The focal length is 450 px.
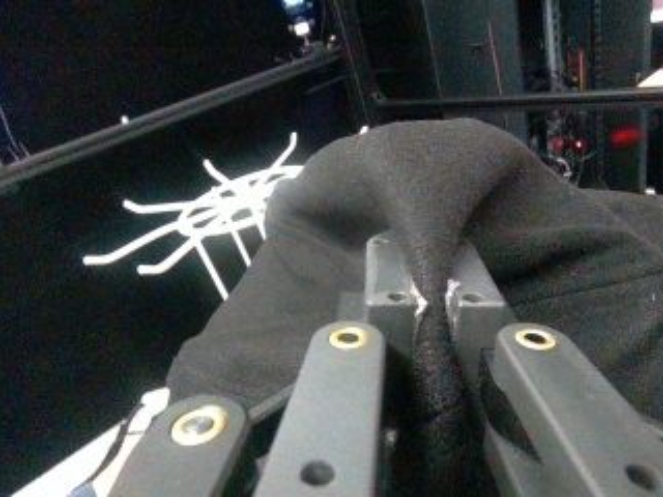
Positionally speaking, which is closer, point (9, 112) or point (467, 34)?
point (9, 112)

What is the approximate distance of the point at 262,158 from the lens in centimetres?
146.3

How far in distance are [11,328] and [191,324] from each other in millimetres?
430

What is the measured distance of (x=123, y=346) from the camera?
4.202ft

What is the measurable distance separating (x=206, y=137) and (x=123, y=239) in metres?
0.36

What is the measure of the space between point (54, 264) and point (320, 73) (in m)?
0.97

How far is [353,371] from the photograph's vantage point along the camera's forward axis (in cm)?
6.6

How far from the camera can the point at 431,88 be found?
5.224 ft

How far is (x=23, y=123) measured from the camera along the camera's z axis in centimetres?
109.2

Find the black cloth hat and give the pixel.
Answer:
[574, 270]

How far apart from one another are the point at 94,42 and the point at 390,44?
3.035 ft

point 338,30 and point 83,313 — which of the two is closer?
point 83,313

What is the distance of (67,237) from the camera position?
1.16 metres

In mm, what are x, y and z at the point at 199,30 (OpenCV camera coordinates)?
(-366, -615, 1294)

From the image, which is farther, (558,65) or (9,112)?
(558,65)

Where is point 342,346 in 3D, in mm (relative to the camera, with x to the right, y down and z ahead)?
(2, 16, 72)

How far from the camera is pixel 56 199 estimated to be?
3.739ft

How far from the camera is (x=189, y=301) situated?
1.37 m
